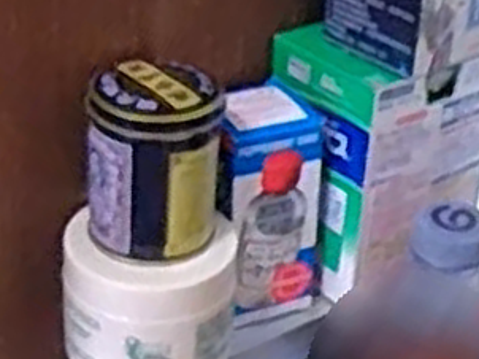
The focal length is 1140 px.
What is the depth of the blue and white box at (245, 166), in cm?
49.5
